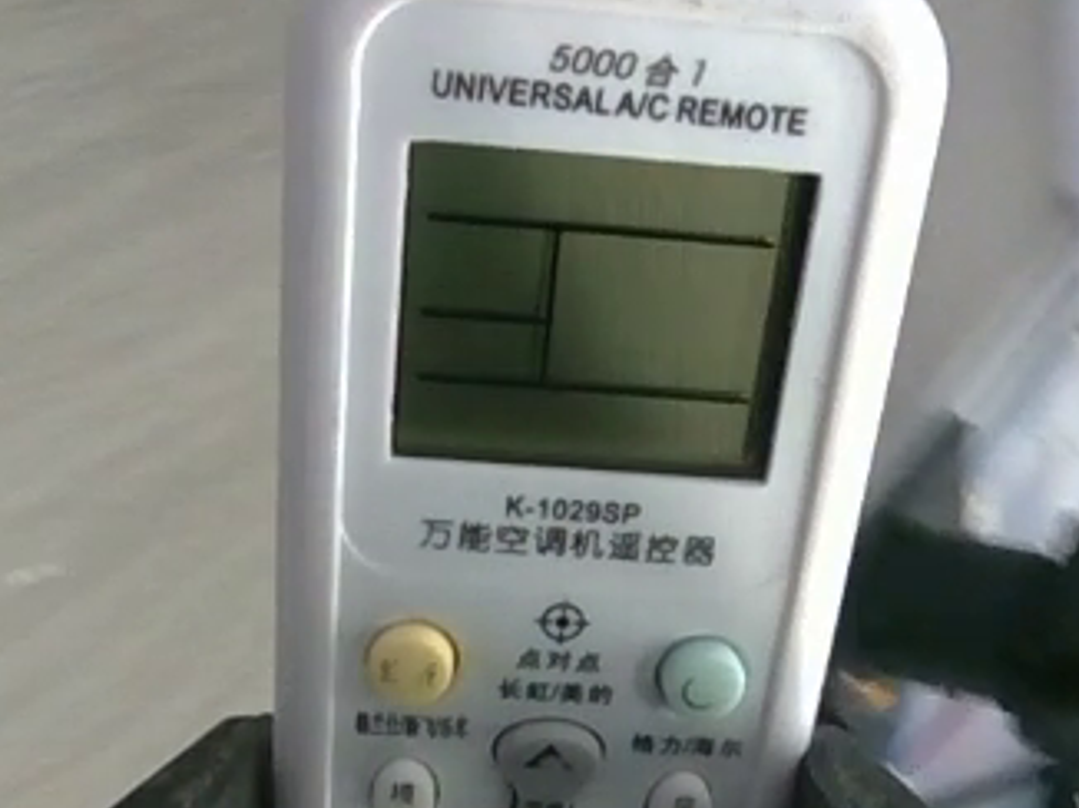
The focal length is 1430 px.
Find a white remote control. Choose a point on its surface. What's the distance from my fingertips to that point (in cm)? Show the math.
Where the fingertips would meet: pixel (512, 732), depth ~ 14.9 cm
White remote control: pixel (617, 107), depth ~ 10.2 cm
Ahead = object depth - fingertip depth = 10.2 - 14.9 = -4.7 cm
Right of the fingertips ~ 0.8 cm
Down from the fingertips ~ -5.0 cm
Total distance = sqrt(ahead**2 + right**2 + down**2) = sqrt((-4.7)**2 + 0.8**2 + (-5.0)**2) = 6.9 cm
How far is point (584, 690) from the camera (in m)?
0.12
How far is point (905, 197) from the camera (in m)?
0.10
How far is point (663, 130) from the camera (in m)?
0.10
